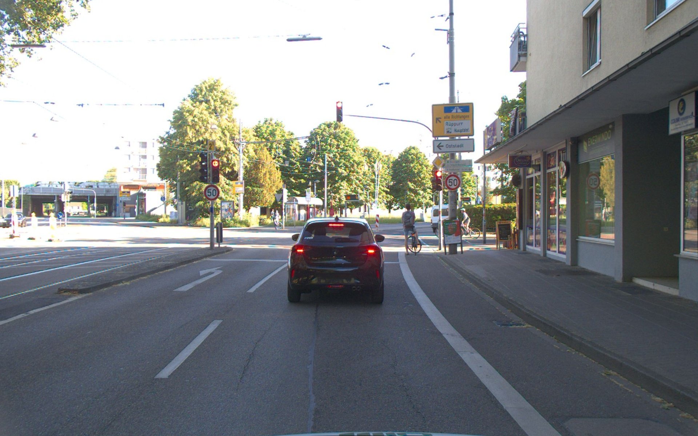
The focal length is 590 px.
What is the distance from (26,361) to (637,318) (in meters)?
7.42

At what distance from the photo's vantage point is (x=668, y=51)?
6846 millimetres

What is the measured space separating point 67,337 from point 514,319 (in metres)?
6.23

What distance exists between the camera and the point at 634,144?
1159 cm

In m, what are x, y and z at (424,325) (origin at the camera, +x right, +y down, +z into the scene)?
(1.02, 1.53, 8.49)

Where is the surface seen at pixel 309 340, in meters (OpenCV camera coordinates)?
(-0.55, 1.49, 7.26)

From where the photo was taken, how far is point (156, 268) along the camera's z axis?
48.1 ft

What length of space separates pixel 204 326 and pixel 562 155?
39.5 feet

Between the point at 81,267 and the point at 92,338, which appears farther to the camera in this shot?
the point at 81,267

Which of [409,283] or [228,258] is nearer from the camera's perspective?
[409,283]

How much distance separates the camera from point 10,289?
1156cm

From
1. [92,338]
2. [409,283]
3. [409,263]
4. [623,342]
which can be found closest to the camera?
[623,342]

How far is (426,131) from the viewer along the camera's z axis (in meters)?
22.1

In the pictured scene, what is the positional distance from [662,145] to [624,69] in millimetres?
4515

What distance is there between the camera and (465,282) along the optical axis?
13426 millimetres

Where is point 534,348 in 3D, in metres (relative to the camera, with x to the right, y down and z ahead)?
(2.18, 1.55, 7.12)

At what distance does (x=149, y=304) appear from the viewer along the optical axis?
32.0ft

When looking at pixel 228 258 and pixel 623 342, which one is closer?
pixel 623 342

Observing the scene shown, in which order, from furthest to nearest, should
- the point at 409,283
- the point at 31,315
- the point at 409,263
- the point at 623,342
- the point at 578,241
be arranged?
the point at 409,263, the point at 578,241, the point at 409,283, the point at 31,315, the point at 623,342

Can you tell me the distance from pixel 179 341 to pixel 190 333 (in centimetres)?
42

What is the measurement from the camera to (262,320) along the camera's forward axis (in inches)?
336

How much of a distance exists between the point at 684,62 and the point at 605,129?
18.9ft

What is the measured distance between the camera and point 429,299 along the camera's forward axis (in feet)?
35.5
